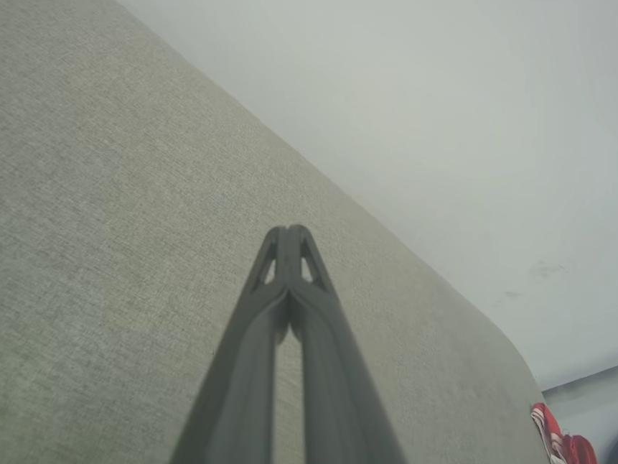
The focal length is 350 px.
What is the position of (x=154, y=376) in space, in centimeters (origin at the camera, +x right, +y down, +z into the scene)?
(-7.8, 7.3, 18.0)

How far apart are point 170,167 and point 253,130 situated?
0.530ft

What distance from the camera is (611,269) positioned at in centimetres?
80.8

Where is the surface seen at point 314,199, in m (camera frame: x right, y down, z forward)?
(0.005, -0.038, 0.397)

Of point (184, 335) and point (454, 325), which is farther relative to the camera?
point (454, 325)

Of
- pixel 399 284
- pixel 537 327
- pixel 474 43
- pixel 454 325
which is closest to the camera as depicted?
pixel 399 284

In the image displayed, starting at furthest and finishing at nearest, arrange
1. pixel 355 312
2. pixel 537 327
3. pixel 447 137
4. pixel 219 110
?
pixel 537 327 → pixel 447 137 → pixel 219 110 → pixel 355 312

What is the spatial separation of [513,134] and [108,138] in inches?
25.62

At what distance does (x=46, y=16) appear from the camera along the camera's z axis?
26.3cm

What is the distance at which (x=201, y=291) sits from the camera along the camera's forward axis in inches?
8.75

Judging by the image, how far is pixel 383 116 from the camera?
617 mm

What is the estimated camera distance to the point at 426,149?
0.652m

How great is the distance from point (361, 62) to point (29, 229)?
0.532 m

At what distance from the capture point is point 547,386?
1.126 meters

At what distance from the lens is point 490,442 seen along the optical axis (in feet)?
1.216

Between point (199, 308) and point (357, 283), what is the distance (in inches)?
7.04

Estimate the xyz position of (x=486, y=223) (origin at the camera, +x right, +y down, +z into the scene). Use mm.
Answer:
(377, -18, 750)

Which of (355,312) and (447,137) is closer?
(355,312)

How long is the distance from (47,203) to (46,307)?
5.8cm

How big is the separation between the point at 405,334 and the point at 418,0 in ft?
1.564

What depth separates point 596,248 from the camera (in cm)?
77.5

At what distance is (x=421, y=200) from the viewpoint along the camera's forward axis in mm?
722

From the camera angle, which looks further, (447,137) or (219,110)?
(447,137)
